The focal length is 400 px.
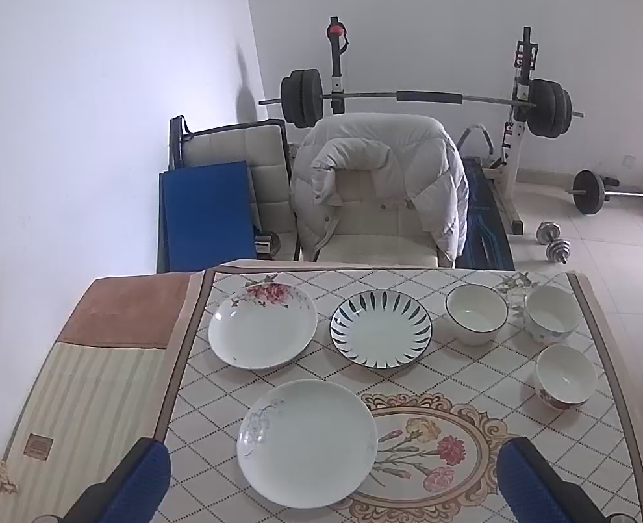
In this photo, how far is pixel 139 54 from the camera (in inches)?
41.73

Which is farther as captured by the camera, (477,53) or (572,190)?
(572,190)

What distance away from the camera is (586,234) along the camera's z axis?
1.983 meters

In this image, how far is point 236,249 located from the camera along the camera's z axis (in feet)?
4.173

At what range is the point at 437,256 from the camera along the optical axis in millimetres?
1308

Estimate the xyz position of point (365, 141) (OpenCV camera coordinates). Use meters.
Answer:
(0.133, -0.376, 1.205)

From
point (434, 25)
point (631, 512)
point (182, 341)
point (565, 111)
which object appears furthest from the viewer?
point (434, 25)

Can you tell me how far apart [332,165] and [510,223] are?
1.318m

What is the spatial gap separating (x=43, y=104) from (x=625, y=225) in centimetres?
291.8

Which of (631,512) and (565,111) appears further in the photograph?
(565,111)

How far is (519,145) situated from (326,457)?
2077mm

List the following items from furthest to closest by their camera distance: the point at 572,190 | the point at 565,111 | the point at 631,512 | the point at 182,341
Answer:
the point at 572,190, the point at 565,111, the point at 182,341, the point at 631,512

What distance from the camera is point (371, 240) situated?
1379mm

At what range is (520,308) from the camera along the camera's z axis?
713mm

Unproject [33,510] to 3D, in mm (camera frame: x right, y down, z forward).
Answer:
(-530, 415, 470)

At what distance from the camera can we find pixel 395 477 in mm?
501

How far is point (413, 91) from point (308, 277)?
145.3 centimetres

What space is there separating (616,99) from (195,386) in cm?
275.4

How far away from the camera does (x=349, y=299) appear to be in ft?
2.473

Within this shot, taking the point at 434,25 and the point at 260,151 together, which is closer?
the point at 260,151

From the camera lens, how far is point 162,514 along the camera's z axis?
0.477m

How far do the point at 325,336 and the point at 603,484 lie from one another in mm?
552

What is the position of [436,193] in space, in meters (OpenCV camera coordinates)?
(0.359, -0.223, 1.221)
